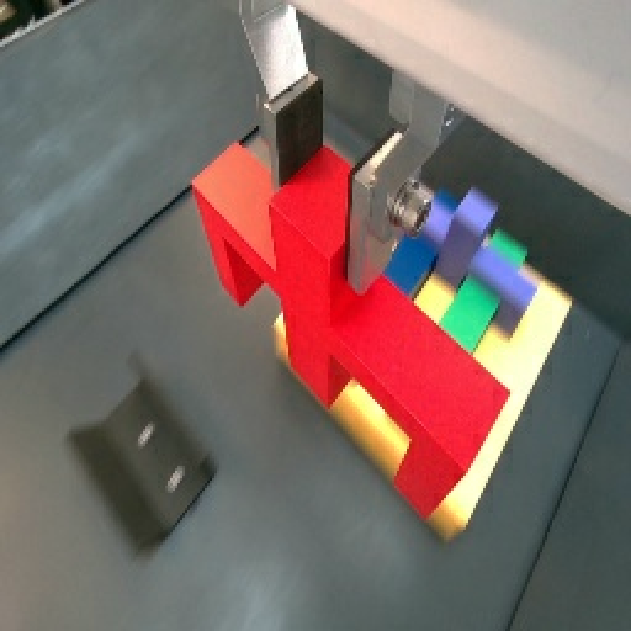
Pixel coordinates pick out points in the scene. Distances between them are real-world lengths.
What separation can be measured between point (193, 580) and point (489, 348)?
33.7 centimetres

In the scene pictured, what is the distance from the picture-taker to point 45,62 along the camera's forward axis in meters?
0.45

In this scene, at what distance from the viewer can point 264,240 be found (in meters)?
0.18

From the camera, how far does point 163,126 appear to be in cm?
52.4

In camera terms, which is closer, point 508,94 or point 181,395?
point 508,94

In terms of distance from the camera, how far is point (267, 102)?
0.428 ft

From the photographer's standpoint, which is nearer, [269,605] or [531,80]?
[531,80]

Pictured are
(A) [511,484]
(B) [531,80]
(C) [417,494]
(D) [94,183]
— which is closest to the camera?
(B) [531,80]

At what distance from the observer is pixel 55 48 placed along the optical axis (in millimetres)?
454

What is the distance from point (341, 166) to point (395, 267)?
26.3 centimetres

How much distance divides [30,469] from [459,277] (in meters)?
0.47

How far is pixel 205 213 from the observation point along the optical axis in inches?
7.87

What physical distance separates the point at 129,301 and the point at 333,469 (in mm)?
292

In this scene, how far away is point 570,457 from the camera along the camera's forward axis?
1.329 ft

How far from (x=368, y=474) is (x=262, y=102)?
0.33 m

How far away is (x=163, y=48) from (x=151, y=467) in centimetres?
41.3

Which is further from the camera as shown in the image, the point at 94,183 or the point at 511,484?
the point at 94,183

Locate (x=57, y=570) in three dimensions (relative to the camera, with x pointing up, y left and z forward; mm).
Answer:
(-180, 235, 357)

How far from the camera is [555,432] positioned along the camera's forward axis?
0.41 metres

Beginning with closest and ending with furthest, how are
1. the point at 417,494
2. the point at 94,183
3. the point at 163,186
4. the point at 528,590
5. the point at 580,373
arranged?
the point at 417,494
the point at 528,590
the point at 580,373
the point at 94,183
the point at 163,186

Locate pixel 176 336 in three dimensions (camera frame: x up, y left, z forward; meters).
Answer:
(-0.019, 0.157, 0.457)

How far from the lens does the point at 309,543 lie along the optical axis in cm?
36.9

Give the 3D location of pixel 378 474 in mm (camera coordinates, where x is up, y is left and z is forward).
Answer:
(-123, -72, 395)
